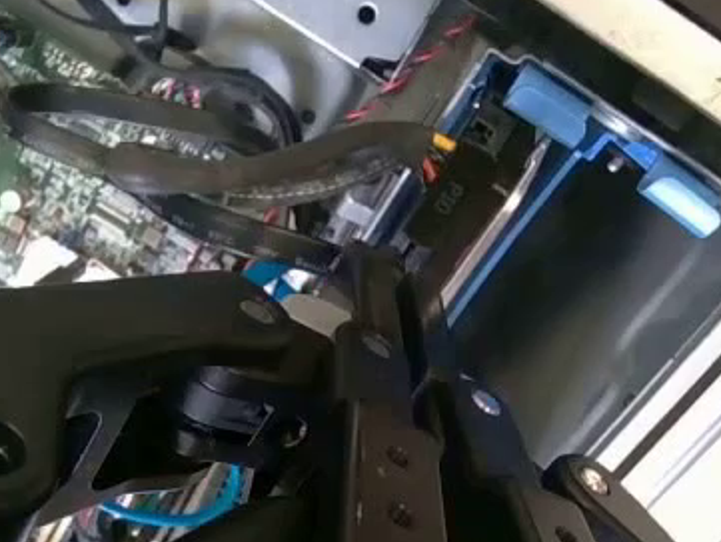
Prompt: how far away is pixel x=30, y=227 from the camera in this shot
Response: 32.7 centimeters.

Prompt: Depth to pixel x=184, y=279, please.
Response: 11.2 centimeters.

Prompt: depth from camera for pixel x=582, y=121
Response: 15.3 centimeters.

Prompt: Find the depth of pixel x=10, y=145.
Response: 31.6 centimeters.

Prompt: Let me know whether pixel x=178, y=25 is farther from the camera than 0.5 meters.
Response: No.

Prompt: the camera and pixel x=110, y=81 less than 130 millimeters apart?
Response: No.

